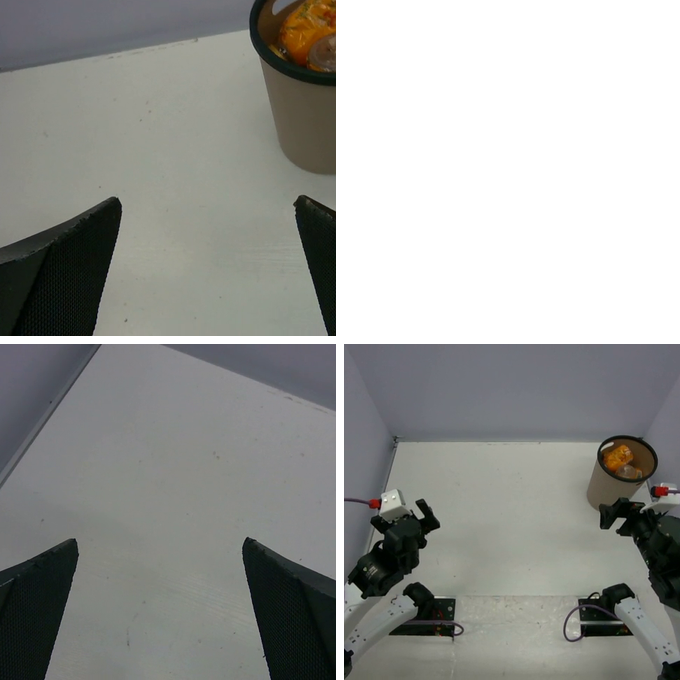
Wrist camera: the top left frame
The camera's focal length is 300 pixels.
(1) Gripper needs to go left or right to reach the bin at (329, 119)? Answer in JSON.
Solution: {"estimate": "right"}
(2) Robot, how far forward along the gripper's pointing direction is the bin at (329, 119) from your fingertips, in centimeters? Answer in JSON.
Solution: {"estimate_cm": 15.9}
